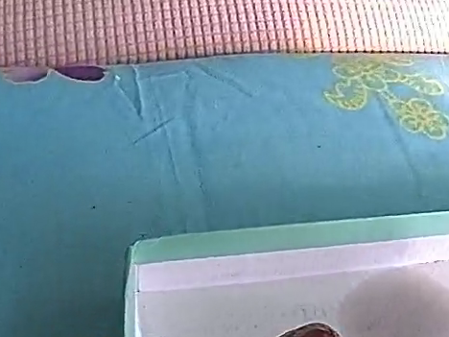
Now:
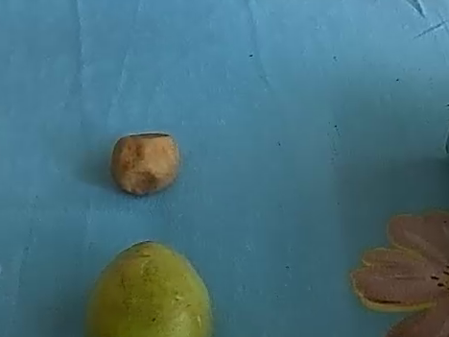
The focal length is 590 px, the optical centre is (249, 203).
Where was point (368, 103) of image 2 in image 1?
[59, 237]
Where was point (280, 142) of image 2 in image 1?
out of view
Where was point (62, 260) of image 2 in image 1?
out of view
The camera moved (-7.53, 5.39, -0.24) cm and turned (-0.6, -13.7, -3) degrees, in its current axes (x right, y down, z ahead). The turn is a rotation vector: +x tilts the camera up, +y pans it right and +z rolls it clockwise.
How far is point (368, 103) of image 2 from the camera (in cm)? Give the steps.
In image 1: (59, 237)
Lens distortion: too large to triangulate
Depth: about 25.7 cm
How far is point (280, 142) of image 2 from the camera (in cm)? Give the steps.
In image 1: out of view, so can't triangulate
Depth: about 24.2 cm
